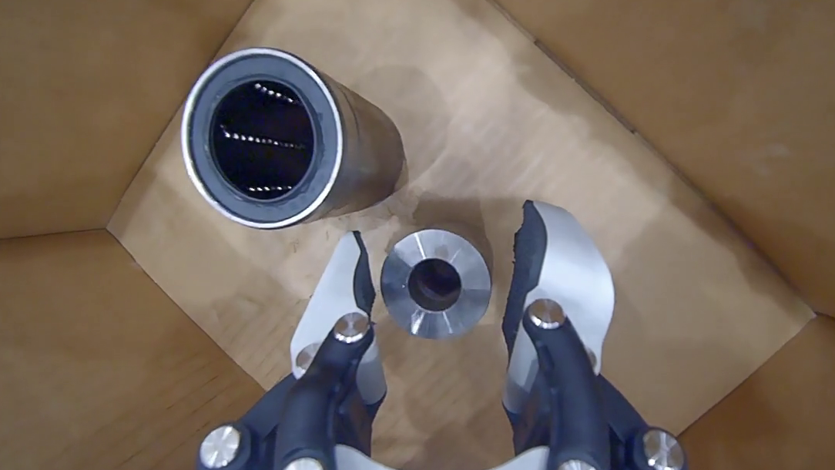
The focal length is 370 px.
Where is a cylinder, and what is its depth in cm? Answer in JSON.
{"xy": [280, 146], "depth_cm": 13.0}
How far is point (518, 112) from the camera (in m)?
0.158
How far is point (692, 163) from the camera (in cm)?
13.4
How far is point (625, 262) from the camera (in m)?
0.158
